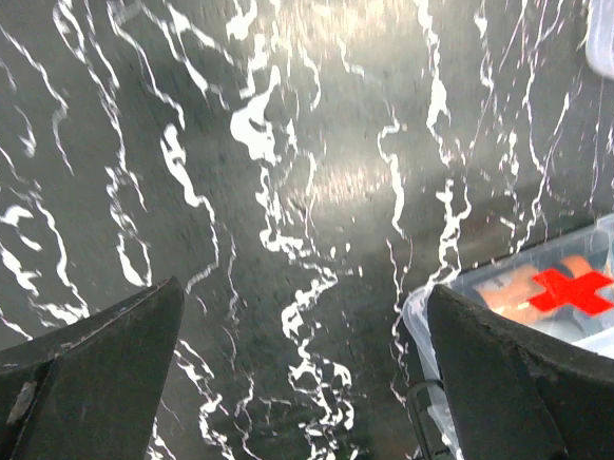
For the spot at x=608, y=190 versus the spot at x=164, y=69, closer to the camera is the spot at x=164, y=69.
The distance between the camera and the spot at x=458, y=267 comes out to 33.5 cm.
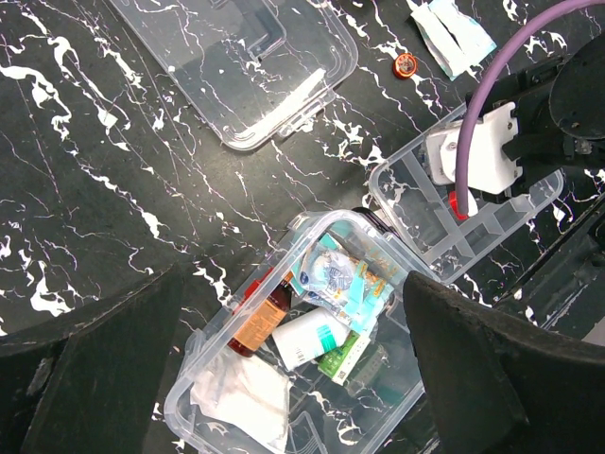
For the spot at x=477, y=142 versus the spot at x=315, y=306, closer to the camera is the spot at x=477, y=142.
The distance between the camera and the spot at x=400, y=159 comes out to 42.0 cm.
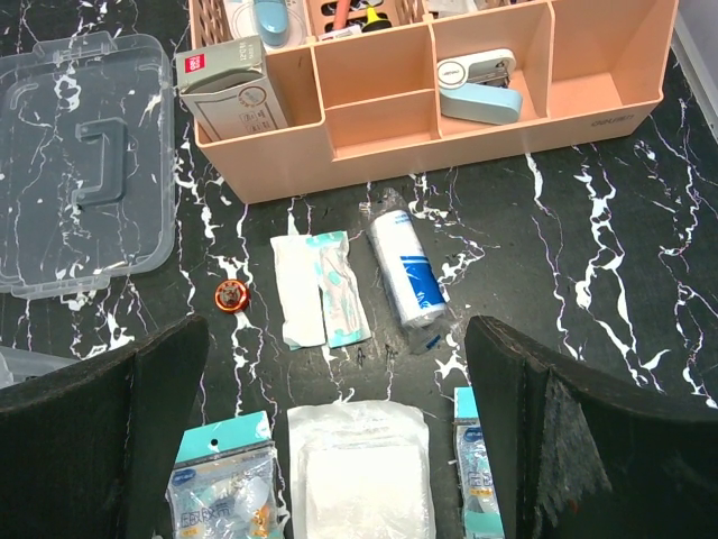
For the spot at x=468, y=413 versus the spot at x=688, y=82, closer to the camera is the spot at x=468, y=413.
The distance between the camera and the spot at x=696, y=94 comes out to 36.1 cm.
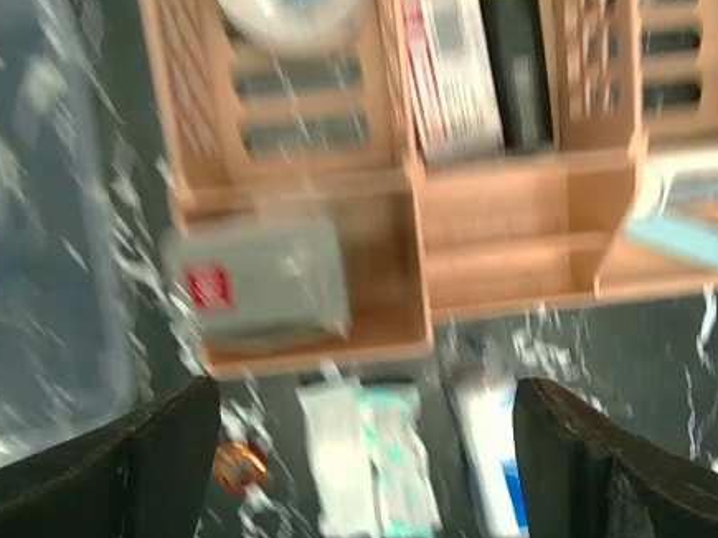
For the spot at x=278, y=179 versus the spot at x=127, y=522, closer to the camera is the spot at x=127, y=522.
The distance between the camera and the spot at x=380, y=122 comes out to 30.5 cm.
